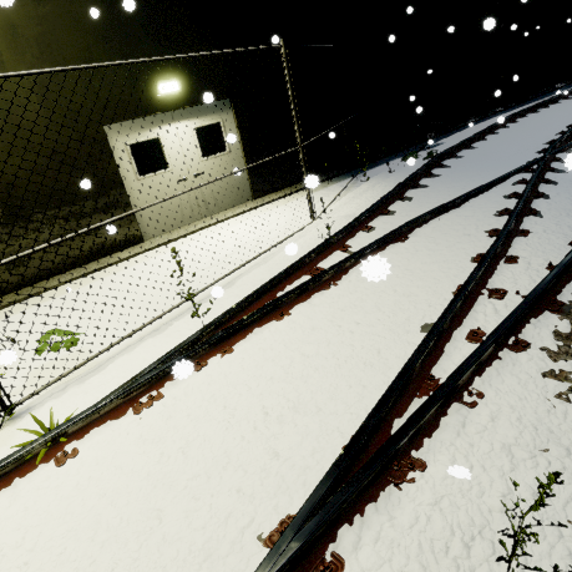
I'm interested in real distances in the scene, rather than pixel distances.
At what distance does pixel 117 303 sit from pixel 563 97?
16516 mm

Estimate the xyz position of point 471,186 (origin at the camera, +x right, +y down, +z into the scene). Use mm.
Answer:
(3285, -1787, 7072)

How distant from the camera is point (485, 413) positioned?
110 inches

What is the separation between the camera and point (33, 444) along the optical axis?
312 centimetres

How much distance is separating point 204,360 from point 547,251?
397 cm

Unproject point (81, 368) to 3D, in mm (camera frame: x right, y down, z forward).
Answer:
(-2398, 951, 4667)

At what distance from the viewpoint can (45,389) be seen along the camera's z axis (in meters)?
4.41

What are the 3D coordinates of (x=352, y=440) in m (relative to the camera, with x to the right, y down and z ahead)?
(0.41, 0.96, 2.57)

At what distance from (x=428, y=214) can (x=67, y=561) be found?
560 centimetres

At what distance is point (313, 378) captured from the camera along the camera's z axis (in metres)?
3.48

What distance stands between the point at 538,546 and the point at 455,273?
9.34 ft

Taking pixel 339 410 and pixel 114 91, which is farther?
pixel 114 91

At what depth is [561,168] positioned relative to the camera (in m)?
6.94

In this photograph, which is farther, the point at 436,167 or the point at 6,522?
the point at 436,167

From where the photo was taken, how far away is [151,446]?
3.12 meters

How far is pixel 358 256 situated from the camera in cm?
515

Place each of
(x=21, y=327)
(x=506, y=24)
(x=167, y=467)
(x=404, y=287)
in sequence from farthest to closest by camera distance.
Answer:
(x=506, y=24)
(x=21, y=327)
(x=404, y=287)
(x=167, y=467)

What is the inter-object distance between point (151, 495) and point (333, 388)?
1520 mm

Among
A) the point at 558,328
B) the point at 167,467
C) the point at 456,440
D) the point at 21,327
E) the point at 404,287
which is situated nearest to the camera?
the point at 456,440

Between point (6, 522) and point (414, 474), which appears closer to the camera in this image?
point (414, 474)

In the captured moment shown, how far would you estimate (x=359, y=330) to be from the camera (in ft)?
12.9

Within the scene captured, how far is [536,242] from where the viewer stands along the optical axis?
4760 millimetres

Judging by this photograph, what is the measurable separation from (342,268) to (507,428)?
2.72 metres
